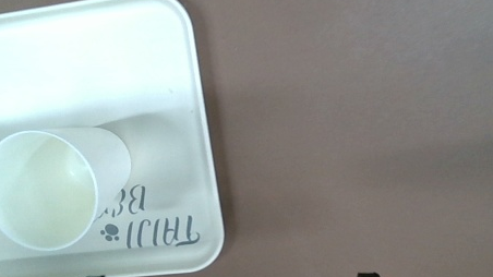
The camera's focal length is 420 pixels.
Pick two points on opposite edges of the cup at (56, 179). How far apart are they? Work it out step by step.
True span ≈ 7.5 cm
Opposite edges: (56, 129), (56, 249)
Span in the image = 249 − 129 = 120 px
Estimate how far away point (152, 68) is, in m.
0.326
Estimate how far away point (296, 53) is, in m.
0.319
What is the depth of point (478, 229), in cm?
32.6
